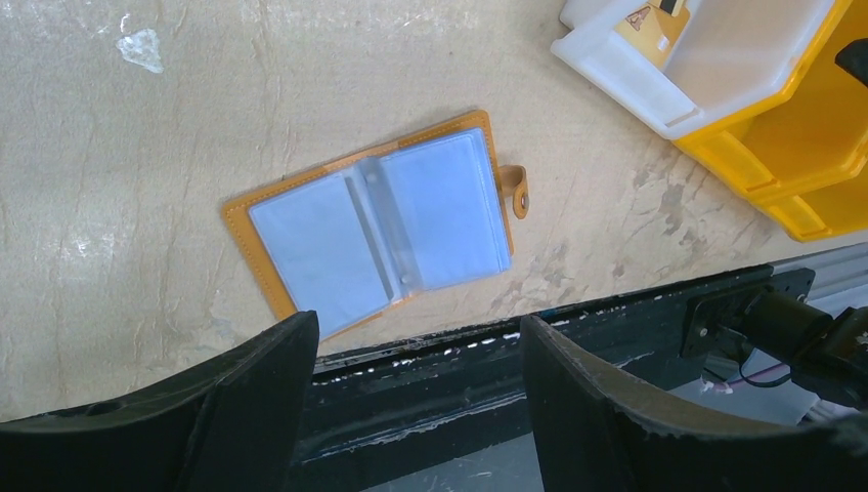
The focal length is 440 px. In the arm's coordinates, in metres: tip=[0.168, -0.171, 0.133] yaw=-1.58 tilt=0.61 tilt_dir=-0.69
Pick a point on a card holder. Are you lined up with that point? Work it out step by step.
Card holder: pixel (381, 228)
Spot straight below the gripper: (340, 221)
Error right in the picture ≈ 0.024 m
Error up in the picture ≈ -0.009 m
Picture right, in the arm's axes = (cos(yaw), sin(yaw)) = (cos(-1.58), sin(-1.58)) = (-0.009, -1.000)
Picture up, in the arm's axes = (-sin(yaw), cos(yaw)) = (1.000, -0.009)
Move = error right · picture right + error up · picture up = 0.024 · (-0.009, -1.000) + (-0.009) · (1.000, -0.009) = (-0.009, -0.024) m
Goal = tip + move = (0.168, -0.171) + (-0.009, -0.024) = (0.159, -0.195) m
Length of the move = √((-0.009)² + (-0.024)²) = 0.026 m
Lined up (within 0.02 m)? 0.026 ≥ 0.02, so no
